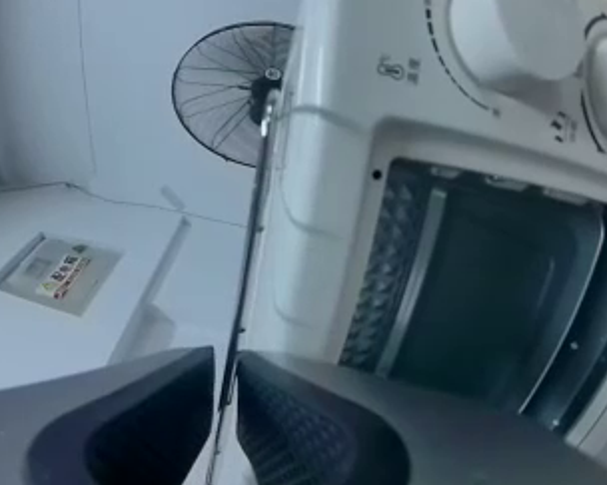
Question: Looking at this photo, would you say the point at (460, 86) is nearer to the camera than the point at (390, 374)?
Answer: yep

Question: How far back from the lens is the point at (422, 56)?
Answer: about 0.075 m

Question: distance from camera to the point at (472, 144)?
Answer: about 0.090 m

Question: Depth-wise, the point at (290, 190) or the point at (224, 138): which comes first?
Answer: the point at (290, 190)

